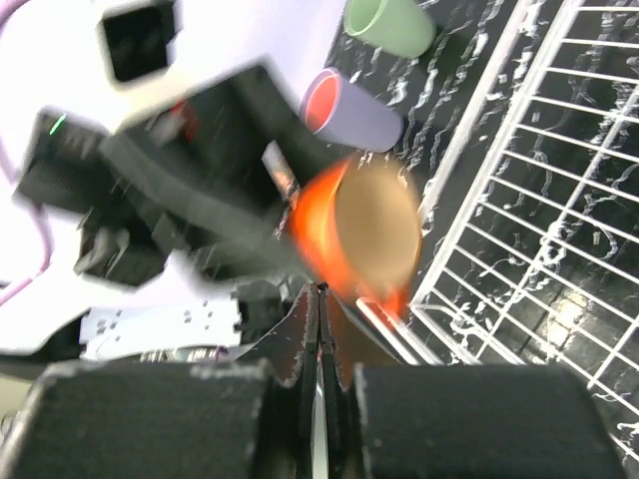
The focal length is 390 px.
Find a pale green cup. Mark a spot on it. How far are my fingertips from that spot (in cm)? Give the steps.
Where the fingertips would meet: at (318, 294), depth ≈ 14.9 cm
Pale green cup: at (393, 25), depth ≈ 48.5 cm
Forward = object depth - fingertip depth = 48.5 - 14.9 = 33.6 cm
Right of the fingertips ≈ 9.0 cm
Down from the fingertips ≈ -29.3 cm
Total distance = √(forward² + right² + down²) = √(33.6² + 9.0² + (-29.3)²) = 45.5 cm
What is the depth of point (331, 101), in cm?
52.4
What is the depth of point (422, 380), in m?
0.03
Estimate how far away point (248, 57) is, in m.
0.70
